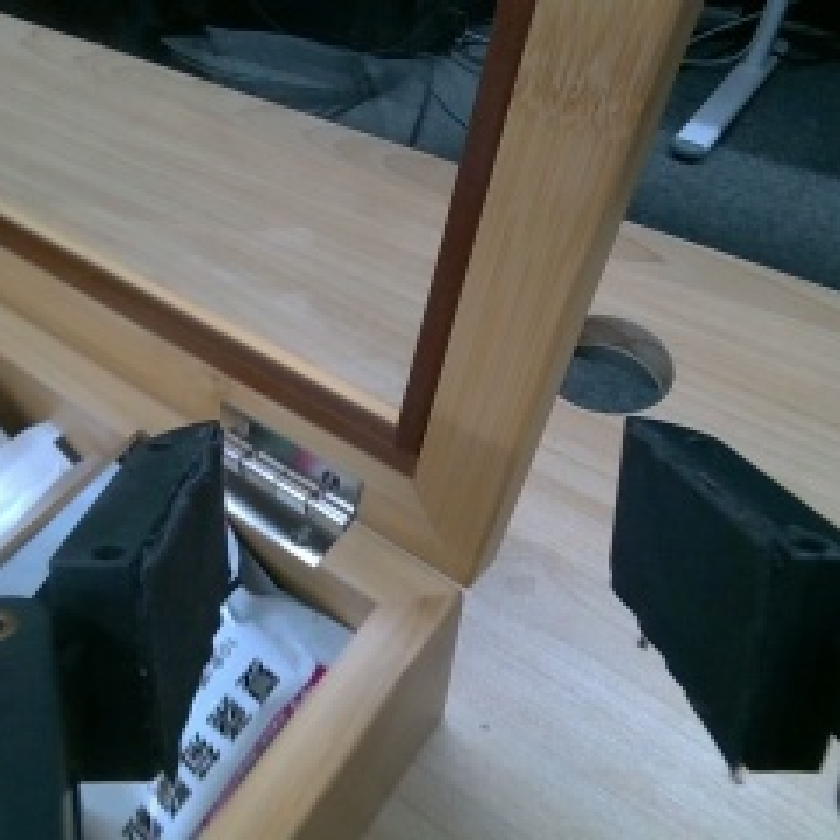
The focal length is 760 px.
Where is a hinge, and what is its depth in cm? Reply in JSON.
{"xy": [292, 498], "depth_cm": 16.3}
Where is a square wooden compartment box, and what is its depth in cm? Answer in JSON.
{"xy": [229, 257], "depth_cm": 32.7}
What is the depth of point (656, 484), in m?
0.088
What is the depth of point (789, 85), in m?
1.637
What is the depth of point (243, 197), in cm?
35.5
